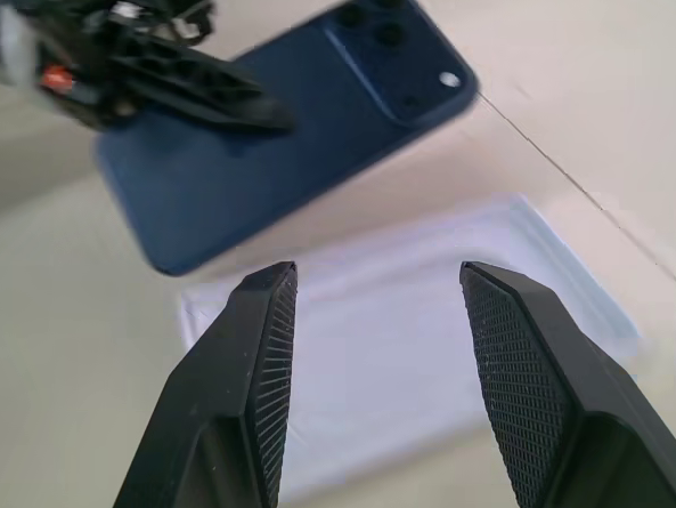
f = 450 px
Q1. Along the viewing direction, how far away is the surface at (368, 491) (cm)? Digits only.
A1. 16.5

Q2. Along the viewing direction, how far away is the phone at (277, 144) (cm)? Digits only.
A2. 17.9

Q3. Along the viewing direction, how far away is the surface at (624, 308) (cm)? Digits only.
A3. 20.6

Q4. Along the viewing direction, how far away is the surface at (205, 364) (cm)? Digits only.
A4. 6.6

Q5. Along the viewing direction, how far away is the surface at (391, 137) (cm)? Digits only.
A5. 17.6

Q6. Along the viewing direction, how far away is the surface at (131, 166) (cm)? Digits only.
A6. 18.6

